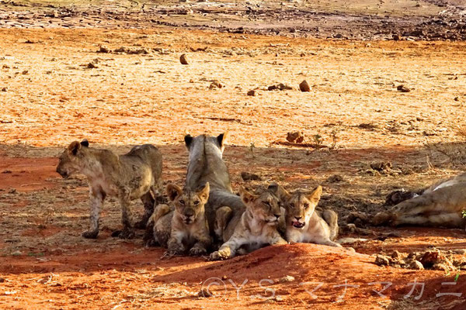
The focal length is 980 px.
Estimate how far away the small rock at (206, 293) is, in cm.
831.2
